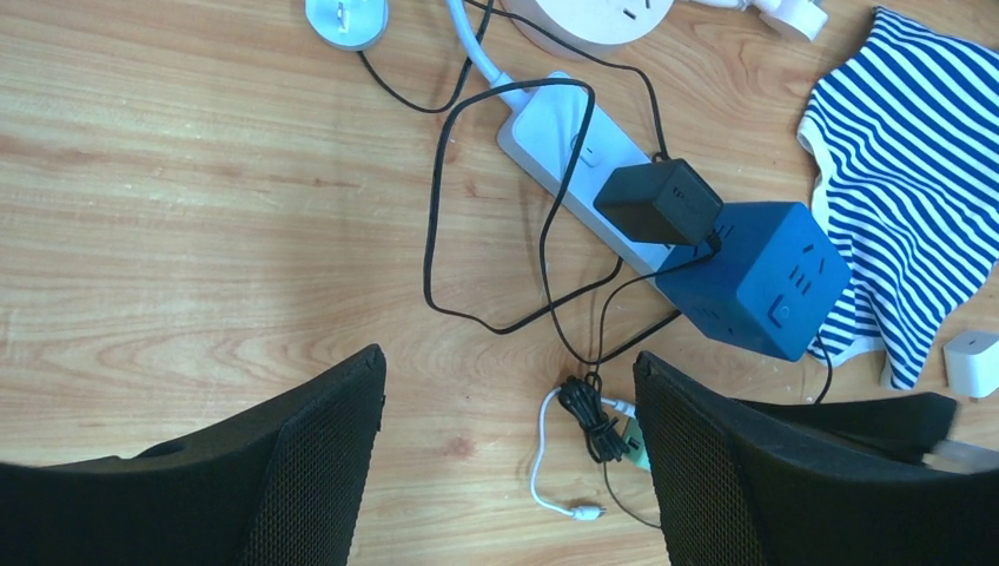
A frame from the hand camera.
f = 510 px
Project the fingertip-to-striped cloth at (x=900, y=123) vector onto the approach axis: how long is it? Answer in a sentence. Along where the gripper points, the separation between its tips and the striped cloth at (x=900, y=123) is 9.9 in.
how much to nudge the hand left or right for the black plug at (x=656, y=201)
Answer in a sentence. The lateral move that lines the hand up with the black plug at (x=656, y=201) is 2.5 in right.
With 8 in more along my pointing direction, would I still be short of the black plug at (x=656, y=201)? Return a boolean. False
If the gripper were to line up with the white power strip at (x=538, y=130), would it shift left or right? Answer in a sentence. With the gripper as reference, the white power strip at (x=538, y=130) sits to the right.
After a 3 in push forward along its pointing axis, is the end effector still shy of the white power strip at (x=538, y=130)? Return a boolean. True
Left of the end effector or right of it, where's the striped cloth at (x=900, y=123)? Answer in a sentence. Relative to the gripper, the striped cloth at (x=900, y=123) is on the right.
